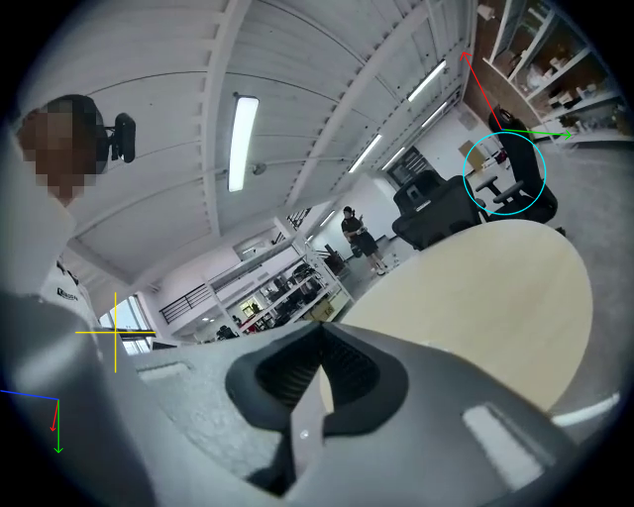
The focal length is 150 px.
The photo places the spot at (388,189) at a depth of 3.75 meters.
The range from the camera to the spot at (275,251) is 2.33 meters.
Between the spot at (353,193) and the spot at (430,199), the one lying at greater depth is the spot at (353,193).
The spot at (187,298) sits 4.26 meters from the camera.
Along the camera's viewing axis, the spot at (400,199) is 0.64 meters out.
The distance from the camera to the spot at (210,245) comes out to 1.99 meters.
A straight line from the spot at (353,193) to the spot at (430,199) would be 3.93 meters long.
